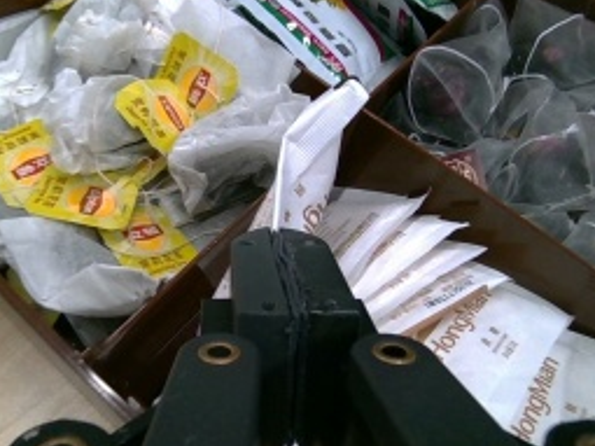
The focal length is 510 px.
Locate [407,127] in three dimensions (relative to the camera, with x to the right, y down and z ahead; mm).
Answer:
(43, -38, 213)

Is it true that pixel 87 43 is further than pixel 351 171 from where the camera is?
No

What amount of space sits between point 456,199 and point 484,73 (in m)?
0.057

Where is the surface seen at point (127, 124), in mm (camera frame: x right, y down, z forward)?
(-56, -33, 163)

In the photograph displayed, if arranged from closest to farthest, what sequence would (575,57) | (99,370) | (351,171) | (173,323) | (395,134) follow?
(99,370)
(173,323)
(395,134)
(351,171)
(575,57)

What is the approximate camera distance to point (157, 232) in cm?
16.5

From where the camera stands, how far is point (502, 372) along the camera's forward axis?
6.03 inches

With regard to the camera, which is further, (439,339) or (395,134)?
(395,134)

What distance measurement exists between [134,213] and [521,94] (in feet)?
0.522

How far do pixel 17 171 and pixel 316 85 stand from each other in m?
0.107

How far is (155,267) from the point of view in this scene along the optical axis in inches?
6.02

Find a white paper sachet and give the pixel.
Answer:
[309, 159]

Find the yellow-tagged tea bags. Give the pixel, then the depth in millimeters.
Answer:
[87,141], 146 millimeters

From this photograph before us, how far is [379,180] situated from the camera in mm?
196

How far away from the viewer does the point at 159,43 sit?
0.607 feet

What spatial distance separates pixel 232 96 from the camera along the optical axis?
0.586 feet

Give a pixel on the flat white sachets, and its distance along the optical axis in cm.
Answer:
(484, 325), 16.5 cm

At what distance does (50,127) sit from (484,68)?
16.2 centimetres

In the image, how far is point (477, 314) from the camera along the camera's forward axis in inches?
6.63

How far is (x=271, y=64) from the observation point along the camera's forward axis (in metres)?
0.181
